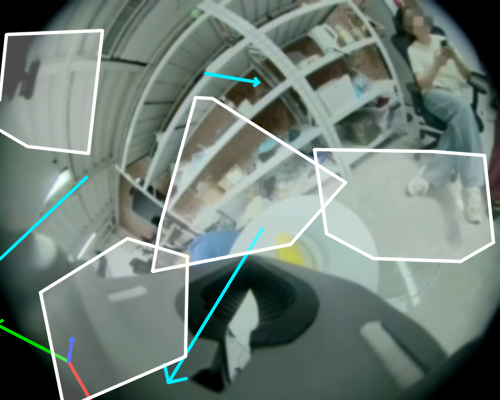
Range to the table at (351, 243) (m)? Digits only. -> 0.201
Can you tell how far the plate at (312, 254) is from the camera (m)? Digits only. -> 0.257
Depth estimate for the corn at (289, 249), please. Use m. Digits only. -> 0.271
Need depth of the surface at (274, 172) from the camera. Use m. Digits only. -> 1.489
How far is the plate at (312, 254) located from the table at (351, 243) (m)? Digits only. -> 0.095
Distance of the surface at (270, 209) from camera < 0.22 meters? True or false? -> False.
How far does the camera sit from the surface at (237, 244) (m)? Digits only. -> 0.495
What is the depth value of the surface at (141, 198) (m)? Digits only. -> 1.669
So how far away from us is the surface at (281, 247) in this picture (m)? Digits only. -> 0.279
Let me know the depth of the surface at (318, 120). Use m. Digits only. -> 0.712
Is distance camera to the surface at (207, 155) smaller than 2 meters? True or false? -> True.
